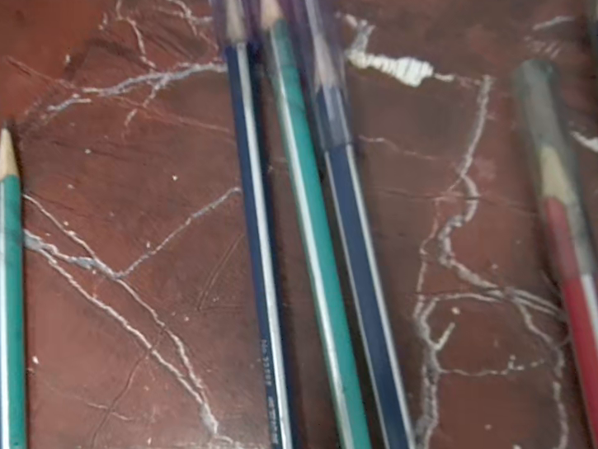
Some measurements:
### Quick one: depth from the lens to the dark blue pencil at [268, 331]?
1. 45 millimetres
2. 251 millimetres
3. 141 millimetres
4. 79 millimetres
3

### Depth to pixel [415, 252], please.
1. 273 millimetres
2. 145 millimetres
2

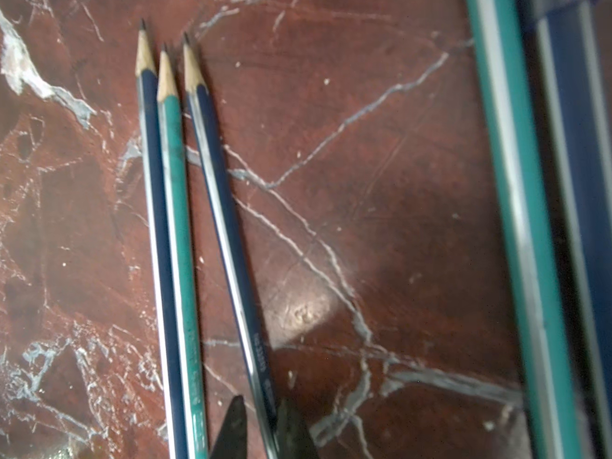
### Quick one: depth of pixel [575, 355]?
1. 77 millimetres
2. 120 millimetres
1

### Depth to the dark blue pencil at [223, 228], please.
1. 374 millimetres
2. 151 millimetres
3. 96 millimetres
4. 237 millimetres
3

